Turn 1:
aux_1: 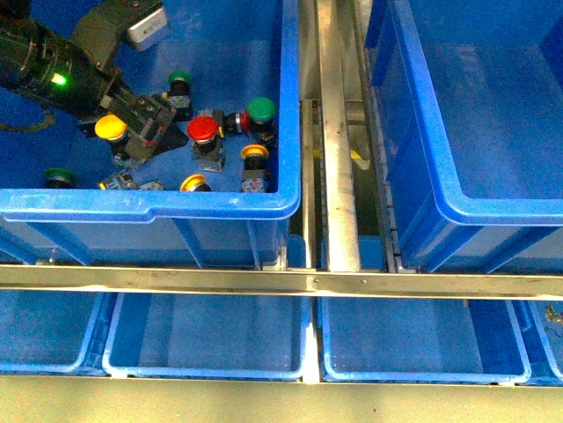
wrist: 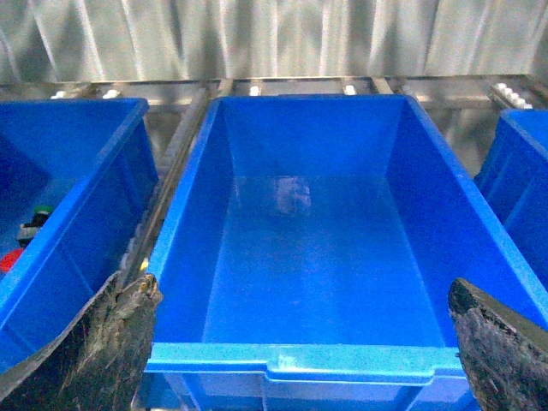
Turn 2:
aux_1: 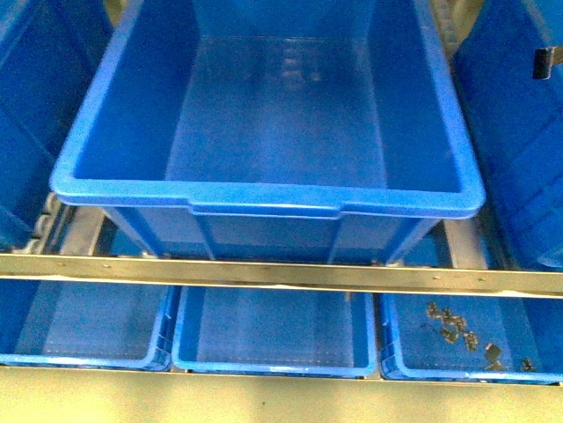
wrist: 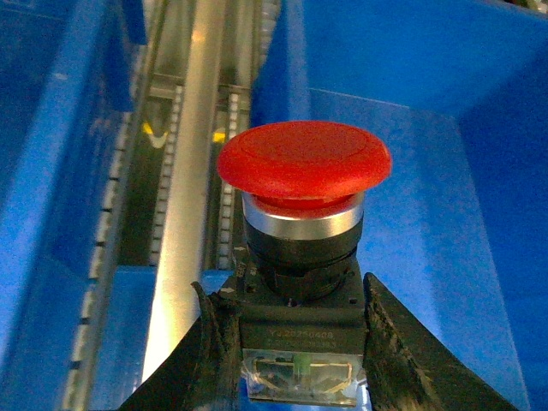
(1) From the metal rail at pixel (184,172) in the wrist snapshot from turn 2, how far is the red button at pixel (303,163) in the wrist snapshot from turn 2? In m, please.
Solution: roughly 0.272 m
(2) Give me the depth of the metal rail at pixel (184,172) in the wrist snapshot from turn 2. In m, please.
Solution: The camera is 0.324 m from the metal rail at pixel (184,172) in the wrist snapshot from turn 2.
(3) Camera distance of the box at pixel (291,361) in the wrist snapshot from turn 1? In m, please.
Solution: The depth is 0.240 m.
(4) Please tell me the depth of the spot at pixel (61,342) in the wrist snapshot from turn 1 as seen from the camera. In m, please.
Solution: Depth: 0.070 m.
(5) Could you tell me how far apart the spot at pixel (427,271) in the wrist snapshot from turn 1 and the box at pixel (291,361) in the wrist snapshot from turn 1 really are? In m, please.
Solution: 0.347 m
